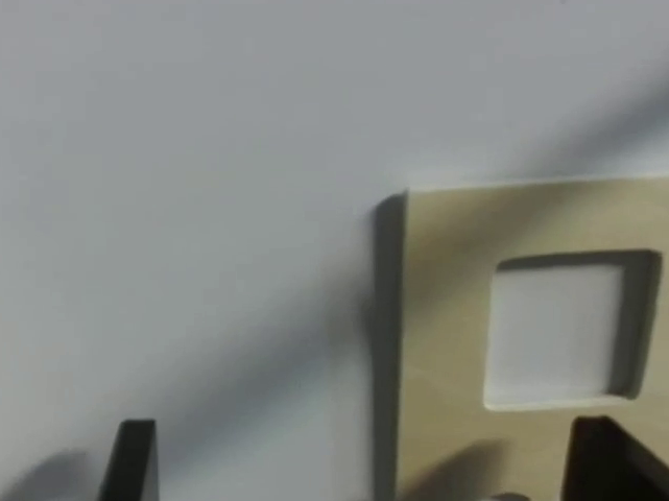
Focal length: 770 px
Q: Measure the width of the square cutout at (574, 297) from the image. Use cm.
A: 3.5 cm
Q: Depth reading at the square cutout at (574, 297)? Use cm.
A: 16.5 cm
